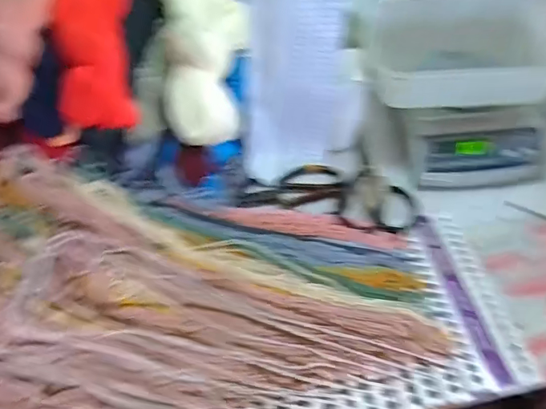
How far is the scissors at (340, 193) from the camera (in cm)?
64.9
